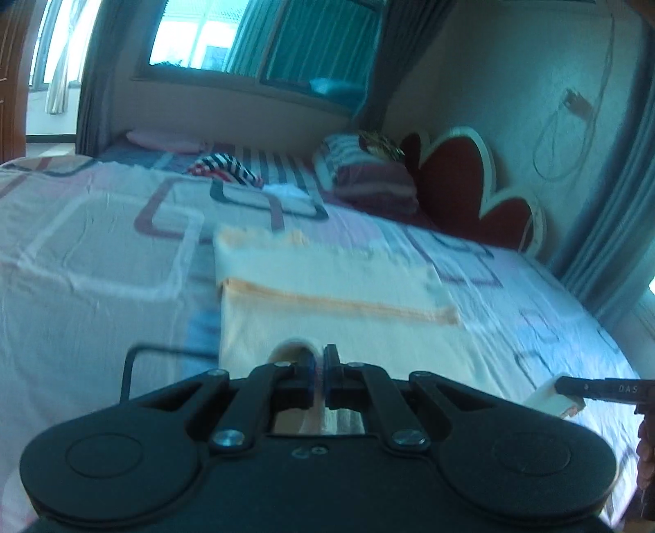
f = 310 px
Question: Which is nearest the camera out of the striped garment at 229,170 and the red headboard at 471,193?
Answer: striped garment

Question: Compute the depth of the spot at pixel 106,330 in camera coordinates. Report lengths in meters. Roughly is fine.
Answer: 0.25

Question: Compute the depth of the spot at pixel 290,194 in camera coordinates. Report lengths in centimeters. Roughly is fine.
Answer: 134

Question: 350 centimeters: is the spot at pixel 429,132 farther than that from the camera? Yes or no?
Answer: no

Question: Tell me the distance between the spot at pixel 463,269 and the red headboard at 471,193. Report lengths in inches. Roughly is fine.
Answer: 40

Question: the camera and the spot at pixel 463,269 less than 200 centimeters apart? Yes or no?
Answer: yes

